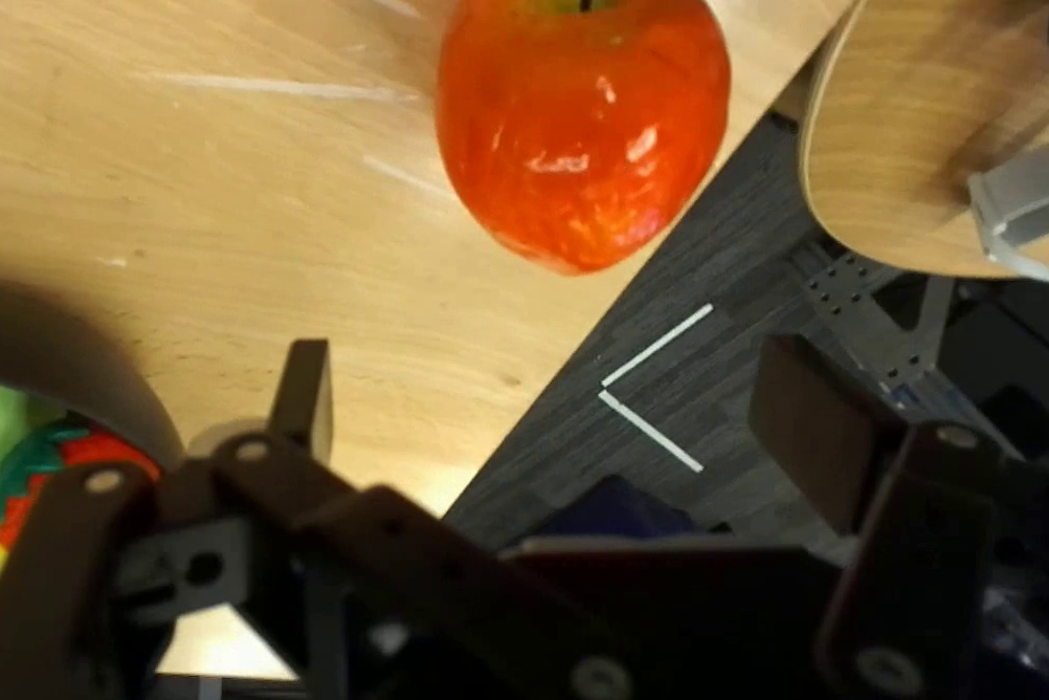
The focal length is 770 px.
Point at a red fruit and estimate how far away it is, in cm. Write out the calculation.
Pixel: (585, 124)
Endpoints: (436, 120), (727, 120)
Span in pixels = 727 - 436 = 291 px
True span ≈ 6.7 cm
Distance = focal length * true span / span in pixels = 770 * 6.7 / 291 = 17.7 cm
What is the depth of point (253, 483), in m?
0.10
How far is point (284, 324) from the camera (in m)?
0.28
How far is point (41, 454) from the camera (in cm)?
22.9
